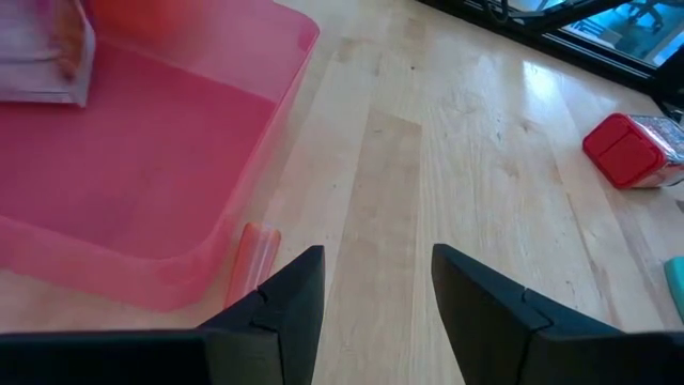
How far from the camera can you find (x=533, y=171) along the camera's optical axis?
0.31 m

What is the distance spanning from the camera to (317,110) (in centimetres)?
27.2

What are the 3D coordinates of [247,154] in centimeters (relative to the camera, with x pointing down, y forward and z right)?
(-2.7, 22.4, -6.3)

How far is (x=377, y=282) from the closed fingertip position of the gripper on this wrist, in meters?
0.09

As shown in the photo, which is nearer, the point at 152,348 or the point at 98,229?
the point at 152,348

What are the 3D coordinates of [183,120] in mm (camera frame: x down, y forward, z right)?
(-50, 226, -106)

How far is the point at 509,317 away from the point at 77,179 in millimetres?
208

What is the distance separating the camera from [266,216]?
20.0 centimetres

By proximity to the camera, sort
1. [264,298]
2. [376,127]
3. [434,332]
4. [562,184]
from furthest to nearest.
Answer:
[562,184] → [376,127] → [434,332] → [264,298]

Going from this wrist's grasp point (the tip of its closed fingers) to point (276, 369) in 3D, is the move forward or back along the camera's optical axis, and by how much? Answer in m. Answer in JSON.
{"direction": "back", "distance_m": 0.052}

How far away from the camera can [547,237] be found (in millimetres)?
260

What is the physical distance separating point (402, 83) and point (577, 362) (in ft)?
1.03

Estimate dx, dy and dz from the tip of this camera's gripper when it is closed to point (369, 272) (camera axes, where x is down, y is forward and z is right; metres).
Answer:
(0.024, 0.088, 0.004)

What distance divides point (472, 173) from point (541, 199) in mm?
64

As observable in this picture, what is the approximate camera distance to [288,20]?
0.23 meters

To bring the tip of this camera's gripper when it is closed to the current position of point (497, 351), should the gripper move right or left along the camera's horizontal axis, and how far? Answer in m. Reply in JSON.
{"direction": "right", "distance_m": 0.020}

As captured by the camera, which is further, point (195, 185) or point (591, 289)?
point (591, 289)

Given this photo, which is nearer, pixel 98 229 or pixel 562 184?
pixel 98 229

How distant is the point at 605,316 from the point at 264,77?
0.29 m

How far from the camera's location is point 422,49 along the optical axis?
39.1 cm

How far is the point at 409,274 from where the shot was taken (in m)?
0.20

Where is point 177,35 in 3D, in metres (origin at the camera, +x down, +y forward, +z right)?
(-0.117, 0.251, -0.122)

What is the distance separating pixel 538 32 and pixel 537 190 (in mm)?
324

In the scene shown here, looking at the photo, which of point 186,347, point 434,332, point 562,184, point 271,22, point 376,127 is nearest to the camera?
point 186,347

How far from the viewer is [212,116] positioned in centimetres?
23.5

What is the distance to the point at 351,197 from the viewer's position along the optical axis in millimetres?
228

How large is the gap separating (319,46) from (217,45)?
0.359 ft
